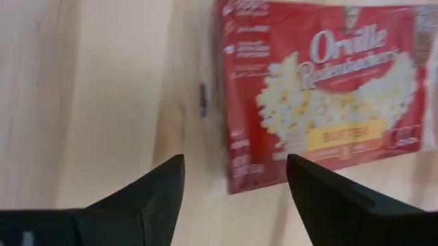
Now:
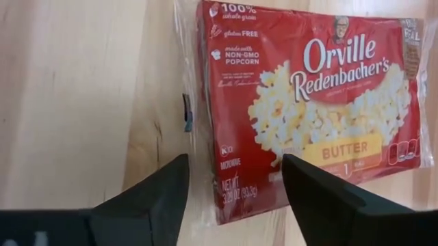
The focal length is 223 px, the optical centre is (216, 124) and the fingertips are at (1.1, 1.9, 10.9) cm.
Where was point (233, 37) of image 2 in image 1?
[246, 33]
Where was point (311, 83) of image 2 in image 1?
[317, 72]
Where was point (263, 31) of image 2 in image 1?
[273, 26]
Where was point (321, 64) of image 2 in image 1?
[328, 55]
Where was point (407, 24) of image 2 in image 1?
[420, 11]
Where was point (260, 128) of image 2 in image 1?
[267, 114]
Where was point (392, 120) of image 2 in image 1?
[396, 107]
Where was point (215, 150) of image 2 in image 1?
[227, 132]
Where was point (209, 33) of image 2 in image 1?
[223, 29]
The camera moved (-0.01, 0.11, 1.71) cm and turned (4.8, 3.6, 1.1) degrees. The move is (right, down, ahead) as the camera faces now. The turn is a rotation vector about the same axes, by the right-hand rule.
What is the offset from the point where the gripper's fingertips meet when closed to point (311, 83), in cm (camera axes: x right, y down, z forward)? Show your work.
In image 1: (317, 72)
Lens distortion: small
Without the rotation = (317, 72) rotated by (-4.8, -3.6, -1.1) degrees = (298, 91)
Shift in x = 298 - 311 = -13 px
Pixels from centre = 298 - 216 = 82 px
Depth = (focal length * move right - pixels from centre * move ahead) / shift = (223 * (-0.01) - 82 * 1.71) / (-13) = (-2.23 - 140.22) / (-13) = -142.45 / (-13) = 11.0 cm
Right of the camera = (x - centre x) * depth / focal length = (311 - 216) * 11.0 / 223 = 4.7 cm
Down from the camera = (y - centre y) * depth / focal length = (83 - 124) * 11.0 / 223 = -2.0 cm
Offset = (right, down, depth) - fingertips = (4.7, -2.0, 11.0) - (1.1, 1.9, 10.9) = (3.6, -3.9, 0.1) cm
Between the fingers? no
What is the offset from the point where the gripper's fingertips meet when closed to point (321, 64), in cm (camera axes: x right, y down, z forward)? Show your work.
In image 1: (328, 55)
Lens distortion: small
Without the rotation = (328, 55) rotated by (-4.8, -3.6, -1.1) degrees = (308, 75)
Shift in x = 308 - 321 = -13 px
Pixels from centre = 308 - 216 = 92 px
Depth = (focal length * move right - pixels from centre * move ahead) / shift = (223 * (-0.01) - 92 * 1.71) / (-13) = (-2.23 - 157.32) / (-13) = -159.55 / (-13) = 12.3 cm
Right of the camera = (x - centre x) * depth / focal length = (321 - 216) * 12.3 / 223 = 5.8 cm
Down from the camera = (y - centre y) * depth / focal length = (64 - 124) * 12.3 / 223 = -3.3 cm
Offset = (right, down, depth) - fingertips = (5.8, -3.3, 12.3) - (1.1, 1.9, 10.9) = (4.7, -5.2, 1.4) cm
Between the fingers? no
